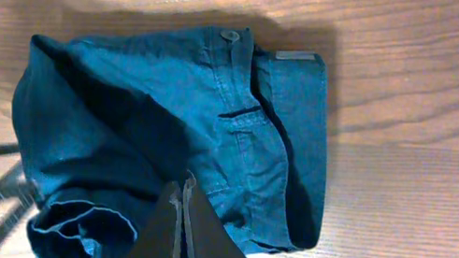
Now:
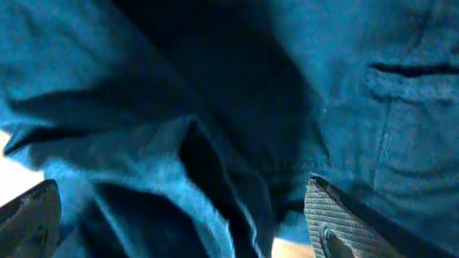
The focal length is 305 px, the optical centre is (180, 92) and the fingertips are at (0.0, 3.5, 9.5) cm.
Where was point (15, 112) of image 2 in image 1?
[46, 175]
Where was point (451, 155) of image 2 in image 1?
[272, 156]
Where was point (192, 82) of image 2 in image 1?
[139, 146]
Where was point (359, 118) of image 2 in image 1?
[229, 148]
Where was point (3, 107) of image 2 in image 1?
[38, 173]
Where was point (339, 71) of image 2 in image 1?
[207, 122]
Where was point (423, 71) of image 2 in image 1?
[236, 113]
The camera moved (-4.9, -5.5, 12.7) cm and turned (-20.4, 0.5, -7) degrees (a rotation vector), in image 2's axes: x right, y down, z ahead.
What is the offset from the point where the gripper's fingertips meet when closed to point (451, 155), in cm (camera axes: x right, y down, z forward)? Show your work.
Match in image 1: (272, 156)
Lens distortion: small
With the camera's turn undone = (272, 156) rotated by (20.4, -0.5, 7) degrees = (266, 57)
Disparity in x = 266 - 451 = -185 px
Pixels from centre = 266 - 180 = 86 px
Depth = (focal length * move right - pixels from centre * move ahead) / disparity = (305 * (-4.9) - 86 * 12.7) / (-185) = (-1494.5 - 1092.2) / (-185) = -2586.7 / (-185) = 14.0 cm
Right of the camera ~ 12.6 cm
Down from the camera ~ 2.9 cm
Offset = (right, down, depth) - fingertips = (12.6, 2.9, 14.0) - (0.0, 3.5, 9.5) = (12.6, -0.6, 4.5) cm
Between the fingers? no
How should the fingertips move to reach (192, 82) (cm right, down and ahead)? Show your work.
Match in image 1: (139, 146)
Lens distortion: small
With the camera's turn undone = (139, 146) rotated by (20.4, -0.5, 7) degrees = (137, 31)
Disparity in x = 137 - 192 = -55 px
Pixels from centre = 137 - 180 = -43 px
Depth = (focal length * move right - pixels from centre * move ahead) / disparity = (305 * (-4.9) - (-43) * 12.7) / (-55) = (-1494.5 - (-546.1)) / (-55) = -948.4 / (-55) = 17.2 cm
Right of the camera = (x - centre x) * depth / focal length = (192 - 180) * 17.2 / 305 = 0.7 cm
Down from the camera = (y - centre y) * depth / focal length = (82 - 92) * 17.2 / 305 = -0.6 cm
Offset = (right, down, depth) - fingertips = (0.7, -0.6, 17.2) - (0.0, 3.5, 9.5) = (0.7, -4.1, 7.7) cm
Between the fingers? no
